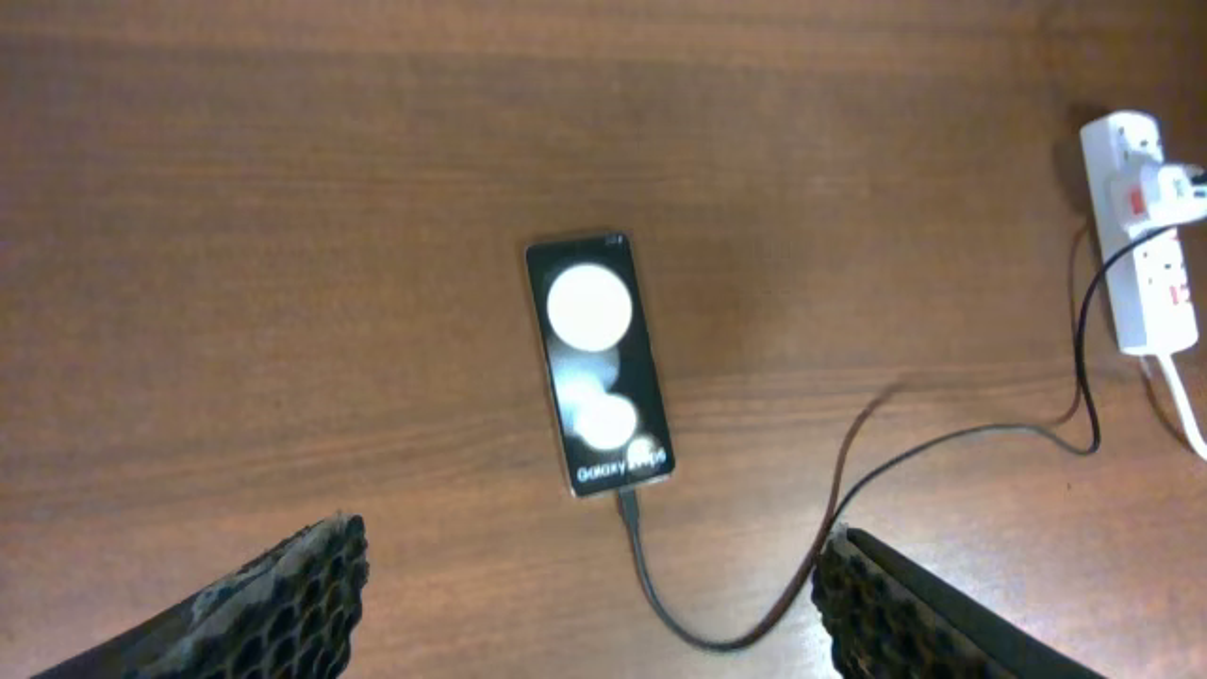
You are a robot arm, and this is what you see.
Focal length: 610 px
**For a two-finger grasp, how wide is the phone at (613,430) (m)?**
About 0.07 meters.

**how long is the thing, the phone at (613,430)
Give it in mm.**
About 163 millimeters.

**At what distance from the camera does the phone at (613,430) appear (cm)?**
About 40 centimeters.

